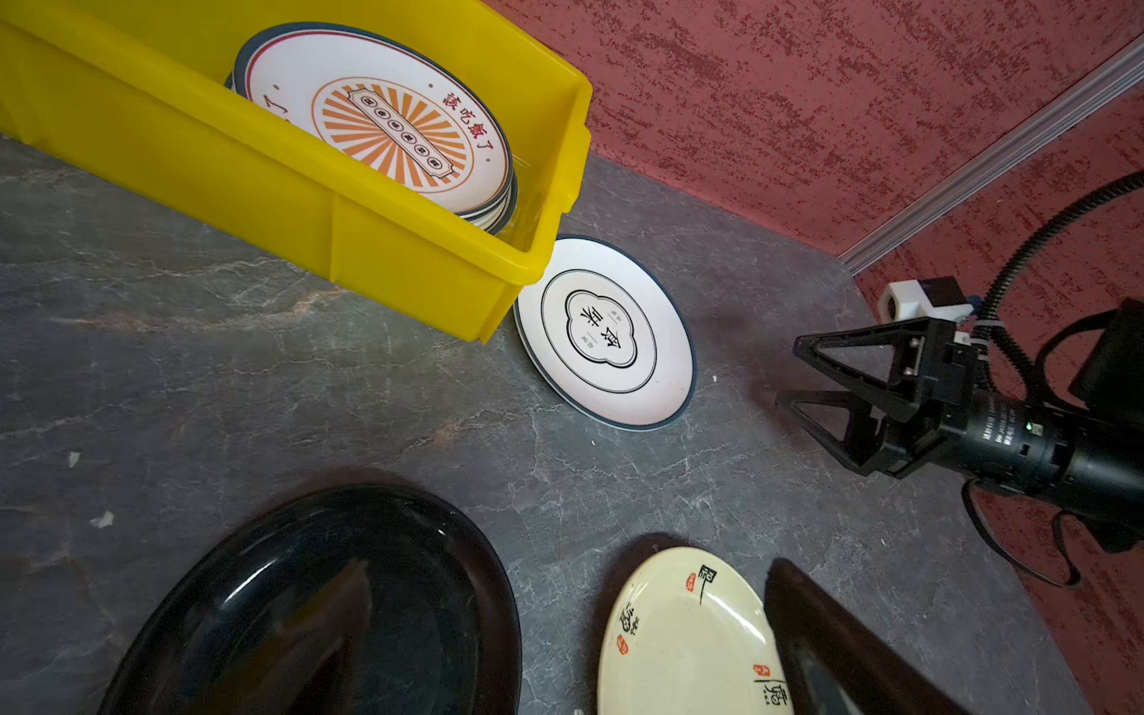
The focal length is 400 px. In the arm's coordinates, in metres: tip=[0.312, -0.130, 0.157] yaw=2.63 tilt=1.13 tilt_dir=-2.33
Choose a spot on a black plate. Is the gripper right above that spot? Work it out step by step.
Black plate: at (443, 636)
Where the gripper would land: (430, 623)
Offset right in the picture ≈ 0.007 m
Offset up in the picture ≈ -0.005 m
Picture right, in the arm's axes = (cos(yaw), sin(yaw)) = (cos(2.63), sin(2.63)) = (-0.872, 0.490)
Picture up, in the arm's axes = (-sin(yaw), cos(yaw)) = (-0.490, -0.872)
Move = offset right · picture right + offset up · picture up = 0.007 · (-0.872, 0.490) + (-0.005) · (-0.490, -0.872) = (-0.004, 0.008) m
Goal = tip + move = (0.312, -0.130) + (-0.004, 0.008) = (0.308, -0.122) m
Length of the move = √((-0.004)² + 0.008²) = 0.009 m
Lined up (within 0.02 m)? 0.009 < 0.02, so yes
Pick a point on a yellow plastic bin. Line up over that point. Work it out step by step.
Yellow plastic bin: at (113, 70)
Where the gripper would land: (430, 623)
Offset right in the picture ≈ -0.177 m
Offset up in the picture ≈ 0.172 m
Picture right, in the arm's axes = (cos(yaw), sin(yaw)) = (cos(2.63), sin(2.63)) = (-0.872, 0.490)
Picture up, in the arm's axes = (-sin(yaw), cos(yaw)) = (-0.490, -0.872)
Move = offset right · picture right + offset up · picture up = -0.177 · (-0.872, 0.490) + 0.172 · (-0.490, -0.872) = (0.070, -0.237) m
Goal = tip + move = (0.312, -0.130) + (0.070, -0.237) = (0.382, -0.367) m
Length of the move = √(0.070² + (-0.237)²) = 0.247 m
Lined up before moving (within 0.02 m)? 0.247 ≥ 0.02, so no
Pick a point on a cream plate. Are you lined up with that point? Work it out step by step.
Cream plate: at (689, 653)
Where the gripper would land: (430, 623)
Offset right in the picture ≈ 0.164 m
Offset up in the picture ≈ -0.012 m
Picture right, in the arm's axes = (cos(yaw), sin(yaw)) = (cos(2.63), sin(2.63)) = (-0.872, 0.490)
Picture up, in the arm's axes = (-sin(yaw), cos(yaw)) = (-0.490, -0.872)
Move = offset right · picture right + offset up · picture up = 0.164 · (-0.872, 0.490) + (-0.012) · (-0.490, -0.872) = (-0.137, 0.091) m
Goal = tip + move = (0.312, -0.130) + (-0.137, 0.091) = (0.175, -0.039) m
Length of the move = √((-0.137)² + 0.091²) = 0.164 m
Lined up (within 0.02 m)? 0.164 ≥ 0.02, so no
